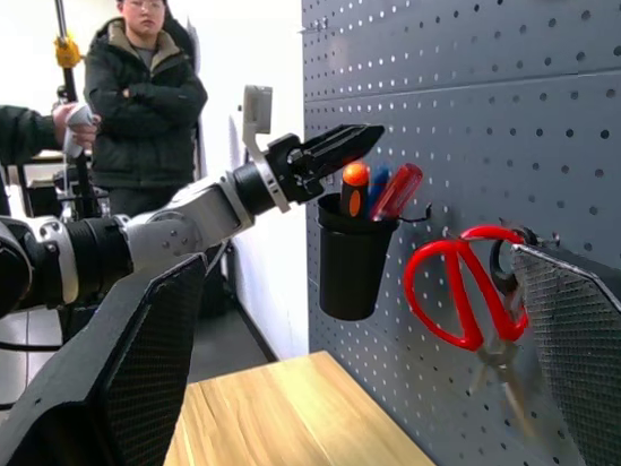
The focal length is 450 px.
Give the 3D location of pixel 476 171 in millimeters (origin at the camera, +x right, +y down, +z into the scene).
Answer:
(139, -52, 367)

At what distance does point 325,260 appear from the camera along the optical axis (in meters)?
0.421

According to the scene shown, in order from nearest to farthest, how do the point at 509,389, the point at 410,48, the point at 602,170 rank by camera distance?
the point at 602,170, the point at 509,389, the point at 410,48

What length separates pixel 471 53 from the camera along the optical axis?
0.356 metres

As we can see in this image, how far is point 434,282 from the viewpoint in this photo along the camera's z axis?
0.444 meters

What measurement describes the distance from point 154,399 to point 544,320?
0.078 meters

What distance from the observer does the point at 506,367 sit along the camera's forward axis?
36.6 cm

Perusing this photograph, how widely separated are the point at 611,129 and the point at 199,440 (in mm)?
513

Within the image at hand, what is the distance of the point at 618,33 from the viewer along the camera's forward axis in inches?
9.83

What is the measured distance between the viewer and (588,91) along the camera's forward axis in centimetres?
27.0

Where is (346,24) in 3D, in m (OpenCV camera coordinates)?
(0.044, -0.257, 0.544)

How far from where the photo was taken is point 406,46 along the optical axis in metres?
0.436

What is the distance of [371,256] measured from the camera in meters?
0.396

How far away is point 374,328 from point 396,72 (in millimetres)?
324

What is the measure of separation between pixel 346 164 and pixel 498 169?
0.413 feet

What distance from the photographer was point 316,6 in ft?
2.031

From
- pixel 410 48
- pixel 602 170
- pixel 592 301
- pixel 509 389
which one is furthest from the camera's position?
pixel 410 48

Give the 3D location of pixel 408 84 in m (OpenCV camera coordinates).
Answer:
(0.098, -0.148, 0.439)

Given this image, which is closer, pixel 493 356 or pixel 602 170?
pixel 602 170

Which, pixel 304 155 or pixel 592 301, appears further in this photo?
pixel 304 155

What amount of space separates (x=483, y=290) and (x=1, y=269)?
0.318 metres

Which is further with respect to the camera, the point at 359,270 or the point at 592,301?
the point at 359,270

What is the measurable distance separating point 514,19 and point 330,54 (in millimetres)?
318
